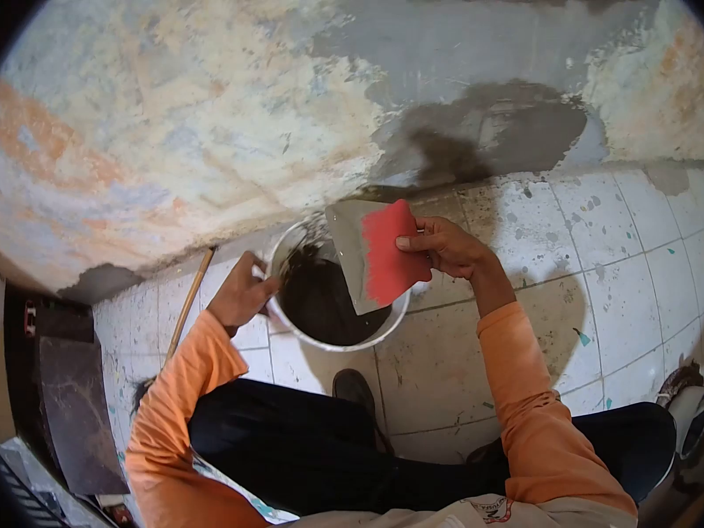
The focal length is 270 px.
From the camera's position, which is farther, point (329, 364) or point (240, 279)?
point (329, 364)

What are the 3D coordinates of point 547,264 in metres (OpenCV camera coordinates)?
(0.501, -0.001, 0.569)

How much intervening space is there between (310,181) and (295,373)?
19.60 inches

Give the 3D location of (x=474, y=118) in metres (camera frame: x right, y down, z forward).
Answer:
(0.241, -0.296, 0.448)

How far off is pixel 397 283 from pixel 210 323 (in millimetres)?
271

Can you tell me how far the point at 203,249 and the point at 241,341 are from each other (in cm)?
36.6

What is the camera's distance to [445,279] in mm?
639

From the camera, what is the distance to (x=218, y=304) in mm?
320

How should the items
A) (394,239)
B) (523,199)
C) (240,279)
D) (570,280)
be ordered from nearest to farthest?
(240,279) → (394,239) → (570,280) → (523,199)

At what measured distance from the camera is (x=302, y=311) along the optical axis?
638 millimetres

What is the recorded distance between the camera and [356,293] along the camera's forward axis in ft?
1.319

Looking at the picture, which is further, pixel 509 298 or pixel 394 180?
pixel 394 180

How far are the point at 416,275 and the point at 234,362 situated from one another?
293 mm

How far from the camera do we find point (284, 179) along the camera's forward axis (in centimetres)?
59.2

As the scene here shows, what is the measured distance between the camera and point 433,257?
16.74 inches

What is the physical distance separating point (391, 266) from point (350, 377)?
0.336 metres

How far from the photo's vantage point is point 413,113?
1.435 ft

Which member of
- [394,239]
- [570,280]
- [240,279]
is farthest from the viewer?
[570,280]

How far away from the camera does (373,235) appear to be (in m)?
0.415

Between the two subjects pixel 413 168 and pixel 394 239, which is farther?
pixel 413 168

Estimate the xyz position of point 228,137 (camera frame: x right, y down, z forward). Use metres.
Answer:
(-0.229, -0.231, 0.422)

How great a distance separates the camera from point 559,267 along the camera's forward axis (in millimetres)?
558

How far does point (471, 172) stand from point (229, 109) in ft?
1.956
